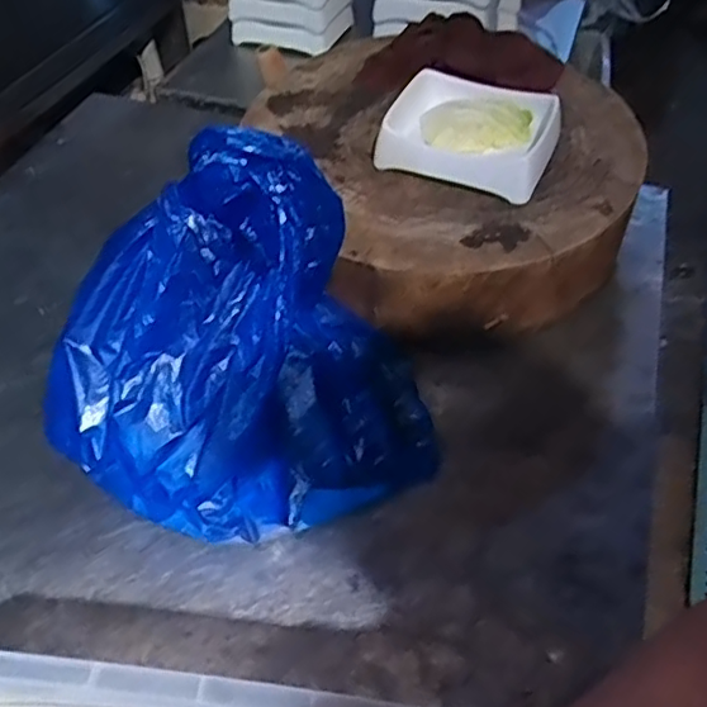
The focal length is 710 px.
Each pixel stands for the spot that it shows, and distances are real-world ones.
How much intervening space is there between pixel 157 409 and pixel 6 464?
200mm

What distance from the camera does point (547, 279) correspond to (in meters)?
0.601

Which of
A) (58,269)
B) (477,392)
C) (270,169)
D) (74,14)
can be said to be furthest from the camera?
(74,14)

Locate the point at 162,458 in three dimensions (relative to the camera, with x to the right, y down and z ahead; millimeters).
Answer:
(-135, 74, 506)

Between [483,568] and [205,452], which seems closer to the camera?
[205,452]

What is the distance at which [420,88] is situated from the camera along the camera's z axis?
69.3cm

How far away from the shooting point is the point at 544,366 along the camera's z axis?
643 millimetres

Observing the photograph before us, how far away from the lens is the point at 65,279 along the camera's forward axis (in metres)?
0.751

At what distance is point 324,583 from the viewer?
1.776 feet

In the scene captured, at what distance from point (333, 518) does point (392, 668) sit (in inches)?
4.59

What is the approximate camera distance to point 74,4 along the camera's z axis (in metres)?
1.648

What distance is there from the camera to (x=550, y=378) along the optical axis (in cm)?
63.9

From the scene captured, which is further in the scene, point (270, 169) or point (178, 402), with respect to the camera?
point (178, 402)

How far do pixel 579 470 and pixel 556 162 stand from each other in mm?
287

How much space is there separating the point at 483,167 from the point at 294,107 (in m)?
0.224

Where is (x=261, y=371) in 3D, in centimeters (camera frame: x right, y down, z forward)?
(-6.1, 1.2, 47.7)

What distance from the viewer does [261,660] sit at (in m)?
0.510

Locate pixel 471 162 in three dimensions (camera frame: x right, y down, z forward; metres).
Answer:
(0.108, -0.175, 0.654)

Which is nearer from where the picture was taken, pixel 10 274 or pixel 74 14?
pixel 10 274

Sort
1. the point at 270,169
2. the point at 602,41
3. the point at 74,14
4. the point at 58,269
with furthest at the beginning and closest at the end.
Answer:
the point at 74,14 → the point at 602,41 → the point at 58,269 → the point at 270,169

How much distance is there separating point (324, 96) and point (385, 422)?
1.276ft

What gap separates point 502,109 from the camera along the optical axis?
67.4 cm
